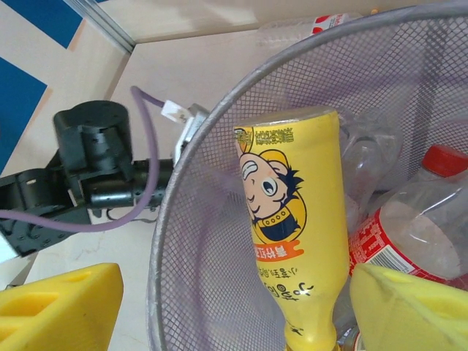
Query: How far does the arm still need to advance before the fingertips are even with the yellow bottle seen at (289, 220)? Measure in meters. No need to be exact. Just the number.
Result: 0.07
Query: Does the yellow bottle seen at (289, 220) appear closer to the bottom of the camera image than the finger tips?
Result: no
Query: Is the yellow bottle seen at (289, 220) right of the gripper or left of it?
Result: right
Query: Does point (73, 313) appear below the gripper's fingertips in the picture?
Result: yes
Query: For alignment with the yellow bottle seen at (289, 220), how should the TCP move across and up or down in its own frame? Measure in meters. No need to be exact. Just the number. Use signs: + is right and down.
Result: (0.03, 0.03)
